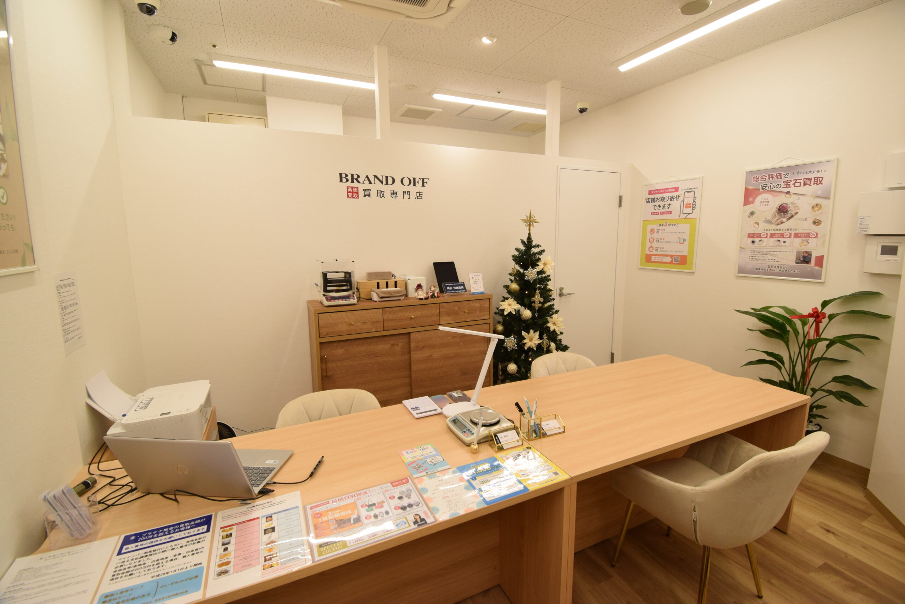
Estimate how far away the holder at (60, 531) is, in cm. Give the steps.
Edges: (46, 528), (99, 517)
True size ≈ 14.3 cm
Size in pixels = √((99 - 46)² + (528 - 517)²) = 54 px
Focal length ≈ 380 px
Depth = focal length × true size / size in pixels = 380 × 14.3 / 54 = 100.6 cm
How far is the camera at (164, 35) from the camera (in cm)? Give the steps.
Edges: (148, 30), (177, 38)
True size ≈ 18.9 cm
Size in pixels = √((177 - 148)² + (38 - 30)²) = 30 px
Depth = focal length × true size / size in pixels = 380 × 18.9 / 30 = 239.4 cm
